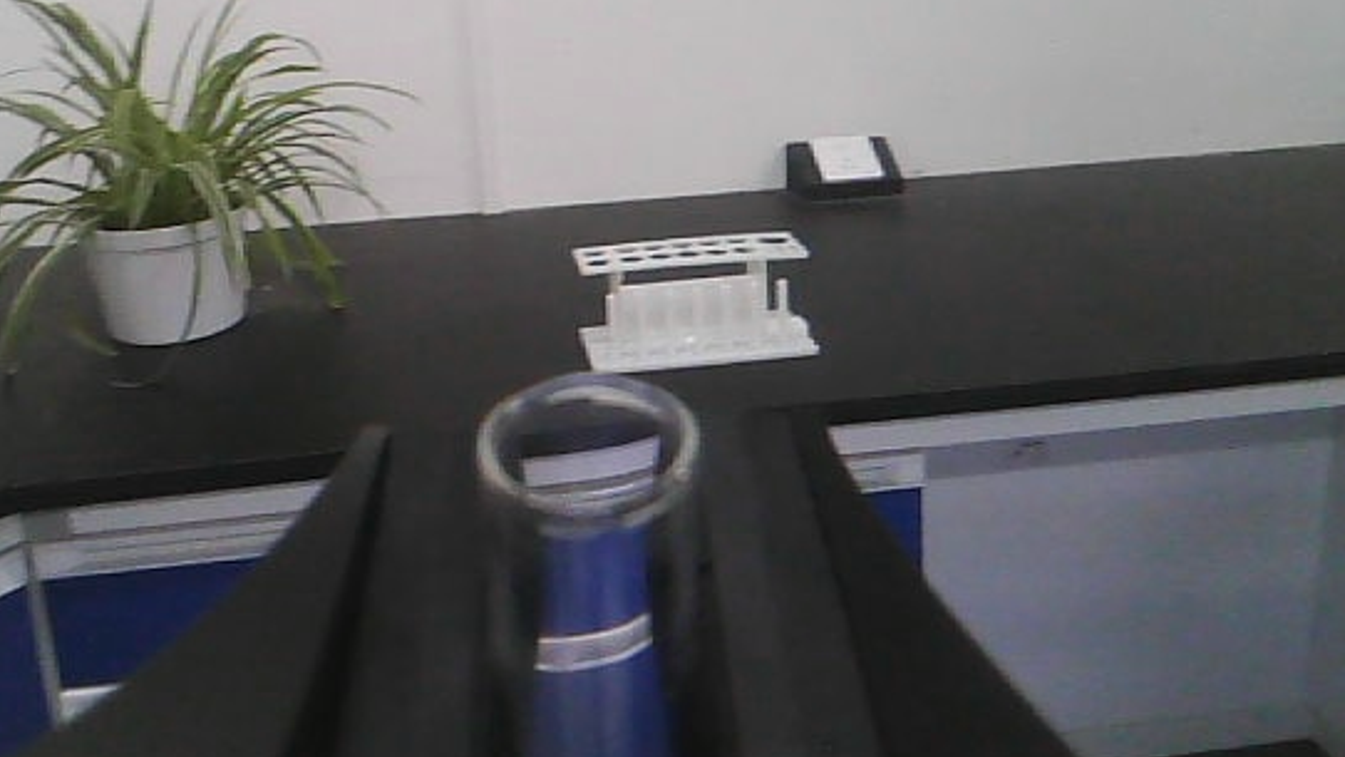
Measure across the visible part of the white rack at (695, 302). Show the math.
True span: about 12.3 cm
Edge pixels: (690, 236), (701, 362)
Span in pixels = sqrt((701 - 690)^2 + (362 - 236)^2) = 126 px
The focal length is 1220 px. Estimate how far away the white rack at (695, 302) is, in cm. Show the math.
Depth = focal length * true span / span in pixels = 1220 * 12.3 / 126 = 119.1 cm
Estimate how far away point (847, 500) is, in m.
0.10
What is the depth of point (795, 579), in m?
0.09
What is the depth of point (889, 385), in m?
1.08
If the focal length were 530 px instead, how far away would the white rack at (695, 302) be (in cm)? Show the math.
Depth = focal length * true span / span in pixels = 530 * 12.3 / 126 = 51.7 cm
